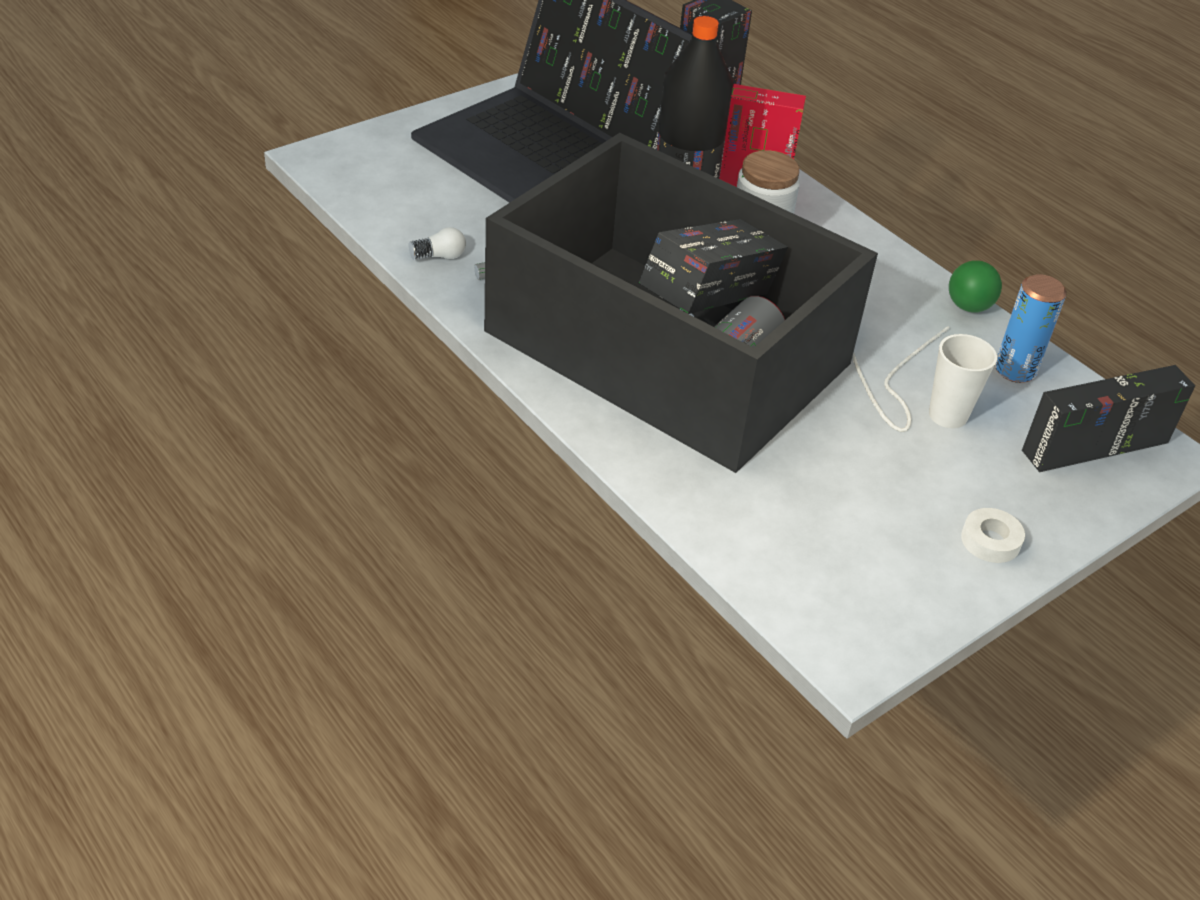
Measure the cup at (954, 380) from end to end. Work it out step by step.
Physical span: about 11.0 cm
Edges: (934, 421), (976, 337)
Apparent span = sqrt((976 - 934)^2 + (421 - 337)^2) = 94 px
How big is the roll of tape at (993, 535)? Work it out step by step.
Physical span: about 6.4 cm
Edges: (964, 525), (1021, 545)
Apparent span = sqrt((1021 - 964)^2 + (545 - 525)^2) = 60 px
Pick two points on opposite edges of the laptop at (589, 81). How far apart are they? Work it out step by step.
Physical span: about 34.0 cm
Edges: (487, 188), (654, 15)
Apparent span = sqrt((654 - 487)^2 + (188 - 15)^2) = 240 px
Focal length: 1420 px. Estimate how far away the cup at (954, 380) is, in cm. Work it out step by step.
Depth = focal length * physical span / apparent span = 1420 * 11.0 / 94 = 166.2 cm
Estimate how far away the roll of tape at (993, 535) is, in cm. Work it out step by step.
Depth = focal length * physical span / apparent span = 1420 * 6.4 / 60 = 151.5 cm
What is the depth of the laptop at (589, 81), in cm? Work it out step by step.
Depth = focal length * physical span / apparent span = 1420 * 34.0 / 240 = 201.2 cm
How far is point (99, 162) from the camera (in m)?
3.33
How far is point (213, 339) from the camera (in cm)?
289.8
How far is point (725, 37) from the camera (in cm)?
199.6
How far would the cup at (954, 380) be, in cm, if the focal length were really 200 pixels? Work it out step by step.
Depth = focal length * physical span / apparent span = 200 * 11.0 / 94 = 23.4 cm
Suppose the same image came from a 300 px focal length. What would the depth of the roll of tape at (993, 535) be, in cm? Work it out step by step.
Depth = focal length * physical span / apparent span = 300 * 6.4 / 60 = 32.0 cm
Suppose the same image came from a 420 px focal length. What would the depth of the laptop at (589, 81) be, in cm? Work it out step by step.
Depth = focal length * physical span / apparent span = 420 * 34.0 / 240 = 59.5 cm
